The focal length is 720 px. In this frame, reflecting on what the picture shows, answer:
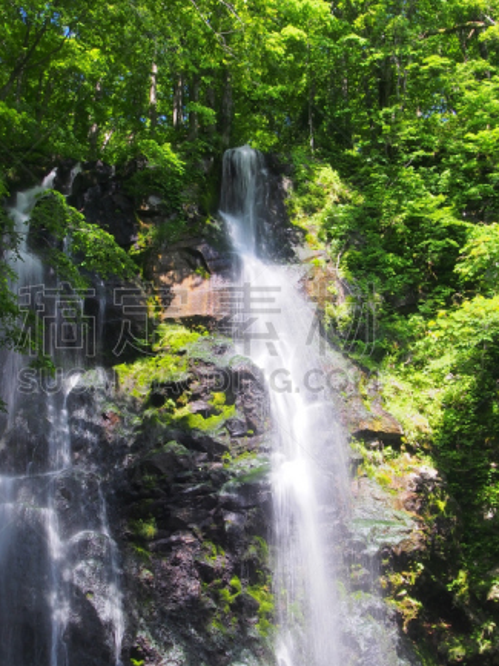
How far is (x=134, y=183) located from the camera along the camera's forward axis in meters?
15.2

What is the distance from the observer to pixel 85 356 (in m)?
13.5

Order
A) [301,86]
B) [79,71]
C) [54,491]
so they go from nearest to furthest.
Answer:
1. [54,491]
2. [79,71]
3. [301,86]

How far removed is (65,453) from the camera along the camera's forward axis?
11.7 metres

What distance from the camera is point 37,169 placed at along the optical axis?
1539 centimetres

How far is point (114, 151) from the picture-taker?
17.8 metres

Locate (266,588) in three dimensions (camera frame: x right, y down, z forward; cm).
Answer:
(24, 392, 1094)

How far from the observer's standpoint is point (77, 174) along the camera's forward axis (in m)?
15.6

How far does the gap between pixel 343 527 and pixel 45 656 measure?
5.00 meters

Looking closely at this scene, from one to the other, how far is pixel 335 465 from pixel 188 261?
5.11 meters

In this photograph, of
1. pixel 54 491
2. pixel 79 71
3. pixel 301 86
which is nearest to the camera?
pixel 54 491

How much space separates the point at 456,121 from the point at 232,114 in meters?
5.63

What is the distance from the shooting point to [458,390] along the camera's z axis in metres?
13.1

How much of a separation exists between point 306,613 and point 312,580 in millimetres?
503

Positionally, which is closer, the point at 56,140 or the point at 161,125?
the point at 56,140

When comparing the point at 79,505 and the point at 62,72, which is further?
the point at 62,72

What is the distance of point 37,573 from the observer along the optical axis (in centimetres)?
1009

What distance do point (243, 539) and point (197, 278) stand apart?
5575 millimetres

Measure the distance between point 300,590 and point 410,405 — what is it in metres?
4.35

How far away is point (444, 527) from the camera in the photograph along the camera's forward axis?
12.3m

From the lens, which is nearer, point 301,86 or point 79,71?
point 79,71

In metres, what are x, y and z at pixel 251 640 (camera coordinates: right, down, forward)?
(0.01, 4.48, 10.38)

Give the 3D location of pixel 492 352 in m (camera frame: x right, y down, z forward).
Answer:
(4.05, 0.33, 12.35)
